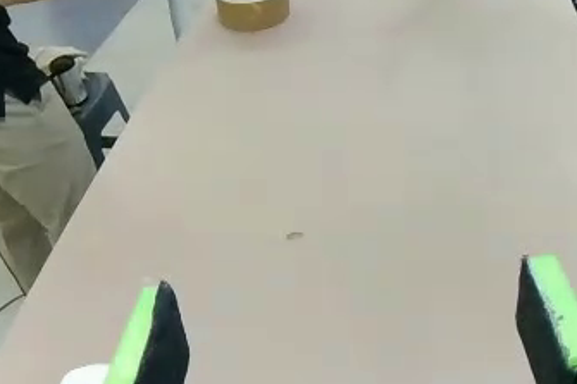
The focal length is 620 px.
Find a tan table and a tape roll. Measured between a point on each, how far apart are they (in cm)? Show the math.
Tan table: pixel (398, 166), depth: about 66.0 cm
Tape roll: pixel (252, 2), depth: about 90.6 cm
Difference across the image: about 27.4 cm
Depth difference = 90.6 - 66.0 = 24.6 cm
Straight-line distance = sqrt(difference across the image^2 + depth difference^2) = sqrt(27.4^2 + 24.6^2) = 36.8 cm
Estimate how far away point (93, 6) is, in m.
3.144
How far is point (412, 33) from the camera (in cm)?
88.0
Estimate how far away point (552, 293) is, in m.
0.108
